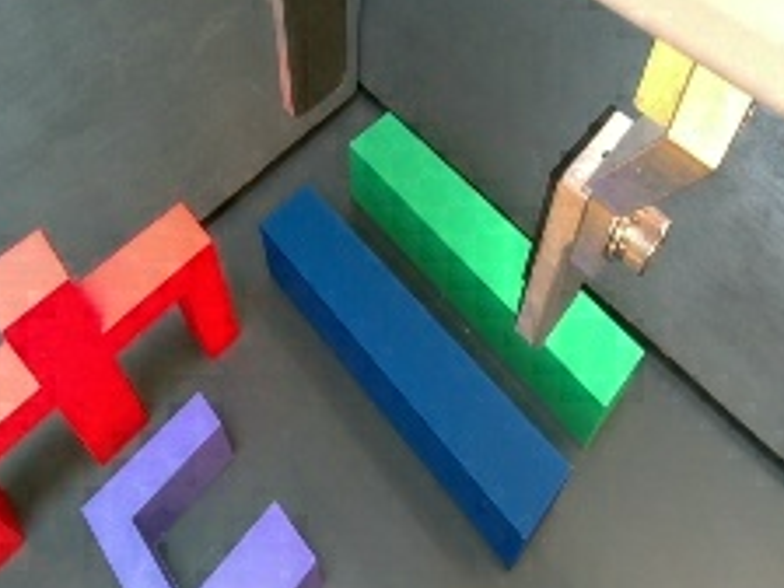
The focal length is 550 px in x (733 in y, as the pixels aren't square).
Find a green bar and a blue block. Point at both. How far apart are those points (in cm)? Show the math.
Green bar: at (474, 253), depth: about 31.9 cm
Blue block: at (502, 474), depth: about 25.8 cm
Difference across the image: about 8.1 cm
Depth difference = 31.9 - 25.8 = 6.1 cm
Total distance = sqrt(difference across the image^2 + depth difference^2) = sqrt(8.1^2 + 6.1^2) = 10.1 cm
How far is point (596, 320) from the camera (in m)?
0.30
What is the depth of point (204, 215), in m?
0.37
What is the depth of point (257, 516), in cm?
28.7
